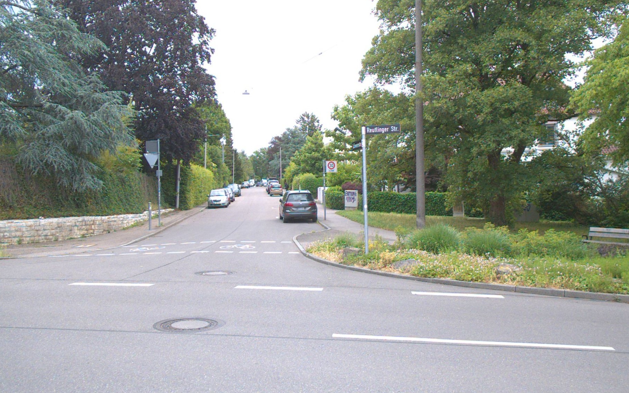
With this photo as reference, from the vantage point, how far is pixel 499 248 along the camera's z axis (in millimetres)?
13645

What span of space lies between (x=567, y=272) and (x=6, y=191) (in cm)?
1965

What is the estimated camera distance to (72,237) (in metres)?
22.4

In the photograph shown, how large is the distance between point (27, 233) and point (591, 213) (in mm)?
26714

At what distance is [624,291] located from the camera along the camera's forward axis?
9117 mm

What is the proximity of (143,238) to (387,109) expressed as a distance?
13757 millimetres

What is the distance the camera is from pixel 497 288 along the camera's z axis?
982 centimetres

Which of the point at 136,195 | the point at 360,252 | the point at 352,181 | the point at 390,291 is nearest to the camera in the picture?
the point at 390,291

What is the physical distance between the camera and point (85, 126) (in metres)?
21.5

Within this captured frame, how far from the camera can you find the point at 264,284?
10.0 metres

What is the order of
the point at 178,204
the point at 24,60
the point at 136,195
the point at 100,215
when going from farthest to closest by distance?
1. the point at 178,204
2. the point at 136,195
3. the point at 100,215
4. the point at 24,60

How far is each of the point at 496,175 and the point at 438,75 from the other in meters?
5.00

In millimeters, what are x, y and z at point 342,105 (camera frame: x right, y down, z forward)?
(2601, -8048, 51752)

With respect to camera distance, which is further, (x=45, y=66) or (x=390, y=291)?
(x=45, y=66)

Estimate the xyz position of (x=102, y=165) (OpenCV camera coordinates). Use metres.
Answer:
(-10.38, -1.42, 27.63)

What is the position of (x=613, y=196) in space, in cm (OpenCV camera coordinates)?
(1513, 2, 2802)

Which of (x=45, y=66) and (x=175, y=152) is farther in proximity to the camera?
(x=175, y=152)

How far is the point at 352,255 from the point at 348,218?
57.6 ft

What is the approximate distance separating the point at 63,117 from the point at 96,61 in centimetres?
1713

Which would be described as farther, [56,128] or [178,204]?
[178,204]

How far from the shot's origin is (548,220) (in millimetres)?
30838

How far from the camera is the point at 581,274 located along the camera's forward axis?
381 inches

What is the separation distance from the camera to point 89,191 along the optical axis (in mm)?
24868
